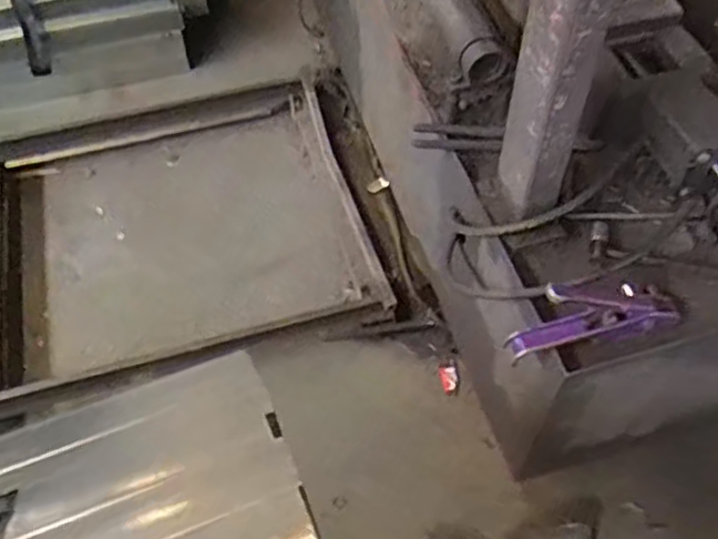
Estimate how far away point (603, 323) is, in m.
0.99
